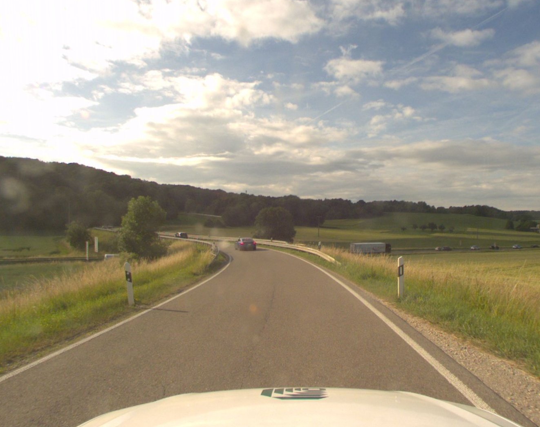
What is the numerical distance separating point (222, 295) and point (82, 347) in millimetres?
5221

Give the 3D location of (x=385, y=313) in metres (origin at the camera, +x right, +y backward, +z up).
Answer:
(2.28, -7.56, -1.94)

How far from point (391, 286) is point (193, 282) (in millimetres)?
7817

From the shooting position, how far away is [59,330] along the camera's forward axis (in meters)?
6.93

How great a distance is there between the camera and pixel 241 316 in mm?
7677

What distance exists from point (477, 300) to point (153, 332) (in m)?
7.10

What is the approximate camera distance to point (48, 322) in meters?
7.28

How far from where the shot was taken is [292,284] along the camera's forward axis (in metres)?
12.9

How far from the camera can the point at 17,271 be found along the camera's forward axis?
63301 millimetres

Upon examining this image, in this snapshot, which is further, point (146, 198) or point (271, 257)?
point (146, 198)

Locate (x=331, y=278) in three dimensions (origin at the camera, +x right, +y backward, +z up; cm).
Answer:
(230, -1452, -239)

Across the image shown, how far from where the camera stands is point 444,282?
426 inches

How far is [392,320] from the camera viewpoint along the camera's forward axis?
22.6 feet

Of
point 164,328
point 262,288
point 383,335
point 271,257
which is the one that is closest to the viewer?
point 383,335

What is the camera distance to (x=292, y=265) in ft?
71.1

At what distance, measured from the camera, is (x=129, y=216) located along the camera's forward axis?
45045 mm

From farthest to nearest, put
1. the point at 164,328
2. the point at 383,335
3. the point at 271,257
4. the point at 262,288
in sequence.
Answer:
the point at 271,257, the point at 262,288, the point at 164,328, the point at 383,335

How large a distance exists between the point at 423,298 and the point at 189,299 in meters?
5.89

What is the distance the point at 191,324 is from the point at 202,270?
11596mm

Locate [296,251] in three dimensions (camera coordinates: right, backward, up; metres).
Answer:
(2.38, -34.53, -3.31)

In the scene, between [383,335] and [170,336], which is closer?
[383,335]

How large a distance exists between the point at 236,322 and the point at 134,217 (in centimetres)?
3980

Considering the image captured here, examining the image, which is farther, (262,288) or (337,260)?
(337,260)
